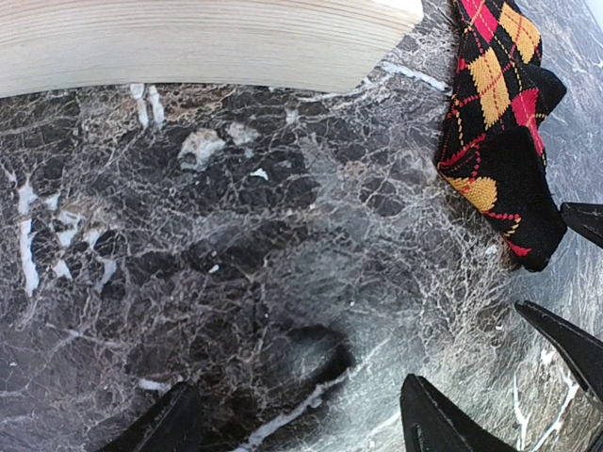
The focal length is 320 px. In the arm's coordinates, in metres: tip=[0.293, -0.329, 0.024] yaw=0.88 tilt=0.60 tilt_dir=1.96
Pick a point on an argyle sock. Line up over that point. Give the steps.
Argyle sock: pixel (491, 153)
Spot straight below the gripper: (289, 383)
Error right in the image: about 0.091 m
Error up in the image: about 0.088 m
Image right, in the arm's axes = (cos(yaw), sin(yaw)) = (cos(0.88), sin(0.88)) = (0.637, 0.771)
Image up, in the arm's axes = (-sin(yaw), cos(yaw)) = (-0.771, 0.637)
Move = error right * image right + error up * image up = 0.091 * (0.637, 0.771) + 0.088 * (-0.771, 0.637) = (-0.010, 0.126) m
New position = tip + move = (0.293, -0.329) + (-0.010, 0.126) = (0.283, -0.203) m
Distance to move = sqrt((-0.010)^2 + 0.126^2) = 0.126 m
Already lined up (within 0.02 m)? 0.126 >= 0.02, so no
